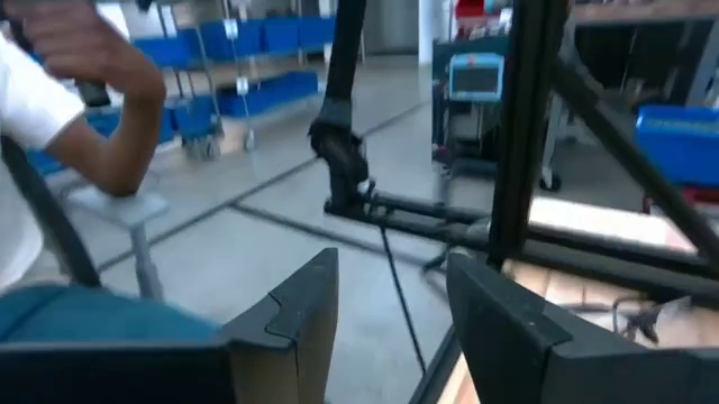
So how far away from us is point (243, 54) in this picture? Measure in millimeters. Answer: 3101 millimeters
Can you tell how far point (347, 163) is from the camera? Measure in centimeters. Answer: 51.5 centimeters
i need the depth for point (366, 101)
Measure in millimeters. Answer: 4711 millimeters
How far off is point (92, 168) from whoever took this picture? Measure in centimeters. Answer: 67.6 centimeters
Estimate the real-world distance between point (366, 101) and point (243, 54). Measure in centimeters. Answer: 194.1 centimeters
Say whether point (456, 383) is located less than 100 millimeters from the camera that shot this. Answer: no
